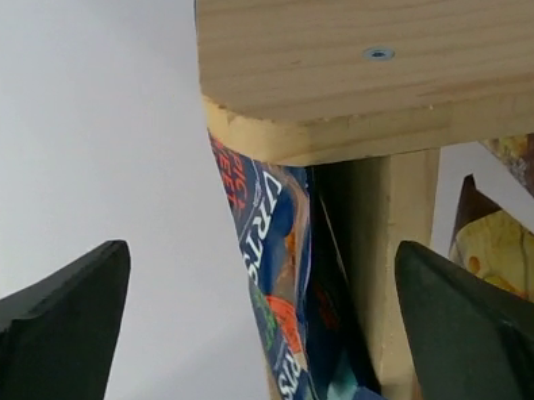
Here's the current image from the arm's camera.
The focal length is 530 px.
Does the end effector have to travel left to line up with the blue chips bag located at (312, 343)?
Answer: Nope
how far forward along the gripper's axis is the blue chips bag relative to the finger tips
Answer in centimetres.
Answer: 1.2 centimetres
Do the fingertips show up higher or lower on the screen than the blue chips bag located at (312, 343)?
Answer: Higher
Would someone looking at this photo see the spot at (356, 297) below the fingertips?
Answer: Yep
